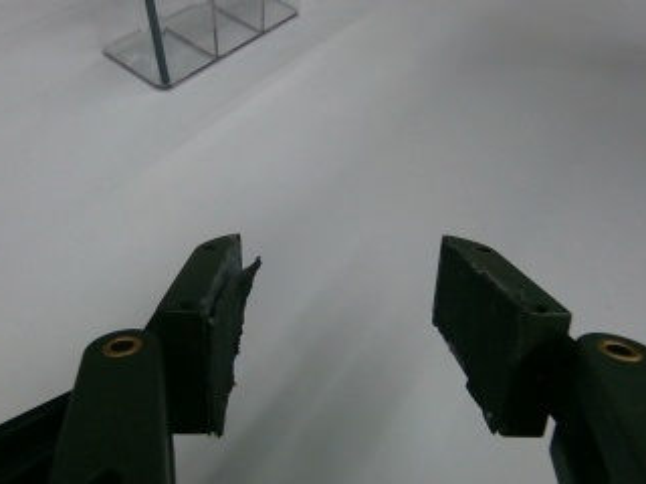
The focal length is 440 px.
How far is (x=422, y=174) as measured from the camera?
9.24 inches

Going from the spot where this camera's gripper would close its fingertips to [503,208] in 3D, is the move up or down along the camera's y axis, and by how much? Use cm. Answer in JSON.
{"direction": "up", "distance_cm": 2.5}

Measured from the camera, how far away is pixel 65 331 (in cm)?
16.3

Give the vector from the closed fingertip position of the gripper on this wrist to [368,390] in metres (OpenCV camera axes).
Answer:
(0.013, 0.048, 0.052)

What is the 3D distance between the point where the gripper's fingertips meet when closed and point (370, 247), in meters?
0.091

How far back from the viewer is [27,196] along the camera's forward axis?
0.195m

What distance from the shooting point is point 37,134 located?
0.217 m

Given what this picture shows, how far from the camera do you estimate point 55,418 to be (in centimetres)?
6.2

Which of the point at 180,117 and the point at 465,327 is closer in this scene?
the point at 465,327

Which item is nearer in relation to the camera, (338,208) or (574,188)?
(338,208)

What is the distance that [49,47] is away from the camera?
256 mm

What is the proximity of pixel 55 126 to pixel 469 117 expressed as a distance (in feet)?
0.760

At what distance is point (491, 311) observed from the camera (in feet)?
0.262

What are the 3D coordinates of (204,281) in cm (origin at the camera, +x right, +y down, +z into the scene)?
(-2.1, 0.7, 7.9)

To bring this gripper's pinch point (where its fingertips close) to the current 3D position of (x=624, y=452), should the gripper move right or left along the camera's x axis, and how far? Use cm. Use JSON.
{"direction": "right", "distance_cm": 3.1}

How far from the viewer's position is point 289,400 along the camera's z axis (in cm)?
16.0

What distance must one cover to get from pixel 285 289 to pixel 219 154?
0.279 feet

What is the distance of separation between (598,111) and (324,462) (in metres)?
0.273

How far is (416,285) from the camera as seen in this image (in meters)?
0.195

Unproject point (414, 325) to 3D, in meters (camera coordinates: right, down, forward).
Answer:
(0.038, 0.035, 0.184)

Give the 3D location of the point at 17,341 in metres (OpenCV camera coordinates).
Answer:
(-0.115, 0.038, 0.158)

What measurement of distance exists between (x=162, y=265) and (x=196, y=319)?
124 mm

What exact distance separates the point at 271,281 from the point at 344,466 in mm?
76

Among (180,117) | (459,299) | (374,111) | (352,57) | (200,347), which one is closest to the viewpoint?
(200,347)

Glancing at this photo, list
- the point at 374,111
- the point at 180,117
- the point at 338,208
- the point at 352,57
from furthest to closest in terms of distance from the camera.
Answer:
the point at 352,57, the point at 374,111, the point at 180,117, the point at 338,208

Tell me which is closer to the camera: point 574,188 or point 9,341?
point 9,341

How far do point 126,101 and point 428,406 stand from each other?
216mm
